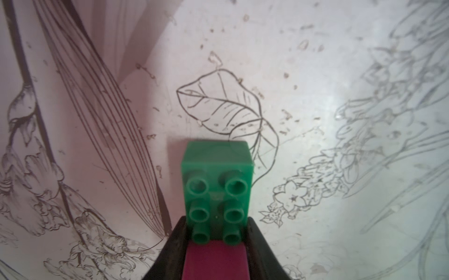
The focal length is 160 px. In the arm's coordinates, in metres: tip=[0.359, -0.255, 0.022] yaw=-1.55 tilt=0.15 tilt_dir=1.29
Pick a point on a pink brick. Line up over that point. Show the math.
Pink brick: at (215, 259)
Spot straight below the gripper: (217, 226)
Offset right in the image ≈ 0.001 m
Offset up in the image ≈ -0.002 m
Image right, in the arm's axes = (cos(yaw), sin(yaw)) = (cos(-1.55), sin(-1.55)) = (0.021, -1.000)
Image up, in the arm's axes = (-sin(yaw), cos(yaw)) = (1.000, 0.021)
Move = offset right · image right + offset up · image up = 0.001 · (0.021, -1.000) + (-0.002) · (1.000, 0.021) = (-0.002, -0.001) m
Goal = tip + move = (0.359, -0.255) + (-0.002, -0.001) = (0.357, -0.256) m
Length of the move = √((-0.002)² + (-0.001)²) = 0.002 m
Lined up before the move (within 0.02 m)? 0.002 < 0.02, so yes
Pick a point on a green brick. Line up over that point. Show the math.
Green brick: at (217, 184)
Spot straight below the gripper: (217, 226)
Offset right in the image ≈ 0.001 m
Offset up in the image ≈ 0.035 m
Image right, in the arm's axes = (cos(yaw), sin(yaw)) = (cos(-1.55), sin(-1.55)) = (0.021, -1.000)
Image up, in the arm's axes = (-sin(yaw), cos(yaw)) = (1.000, 0.021)
Move = offset right · image right + offset up · image up = 0.001 · (0.021, -1.000) + 0.035 · (1.000, 0.021) = (0.035, 0.000) m
Goal = tip + move = (0.359, -0.255) + (0.035, 0.000) = (0.394, -0.255) m
Length of the move = √(0.035² + 0.000²) = 0.035 m
Lined up before the move (within 0.02 m)? 0.035 ≥ 0.02, so no
